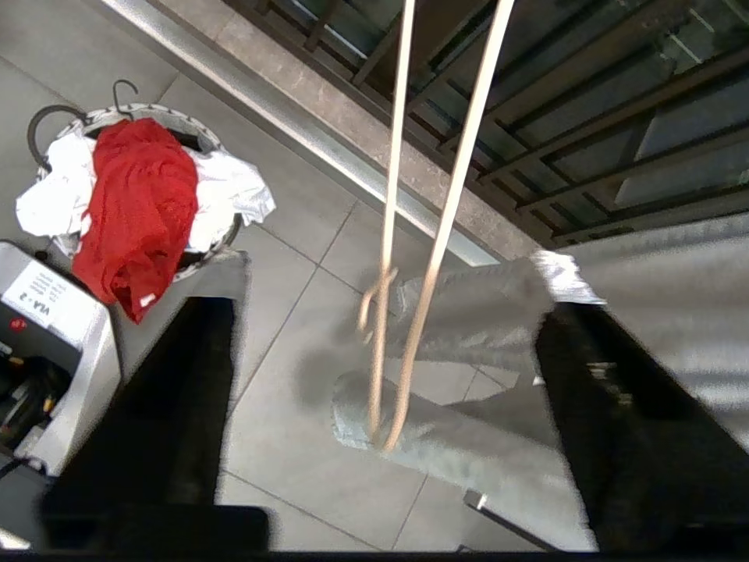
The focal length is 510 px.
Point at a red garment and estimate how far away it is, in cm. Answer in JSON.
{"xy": [143, 204], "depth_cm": 99.3}
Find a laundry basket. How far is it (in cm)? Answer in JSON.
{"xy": [188, 129], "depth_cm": 110.0}
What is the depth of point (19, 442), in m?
1.085
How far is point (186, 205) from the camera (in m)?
1.024
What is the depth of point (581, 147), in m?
1.072
